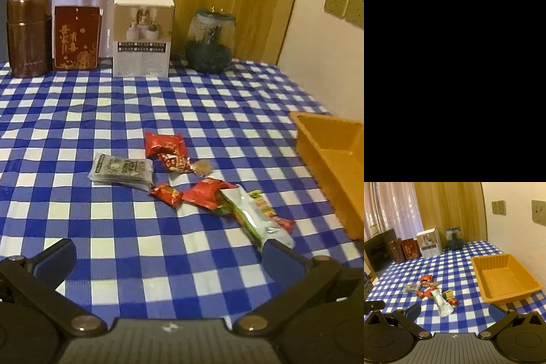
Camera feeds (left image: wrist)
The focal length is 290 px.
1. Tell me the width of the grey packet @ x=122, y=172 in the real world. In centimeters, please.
approx. 3.8 centimeters
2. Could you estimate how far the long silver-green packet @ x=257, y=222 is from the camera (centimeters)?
approx. 33.0 centimeters
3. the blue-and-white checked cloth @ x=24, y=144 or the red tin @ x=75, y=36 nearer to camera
the blue-and-white checked cloth
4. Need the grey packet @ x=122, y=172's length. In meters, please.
approx. 0.085 meters
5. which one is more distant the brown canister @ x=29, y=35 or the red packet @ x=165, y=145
the brown canister
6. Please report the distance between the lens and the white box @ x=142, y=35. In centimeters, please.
approx. 58.8 centimeters
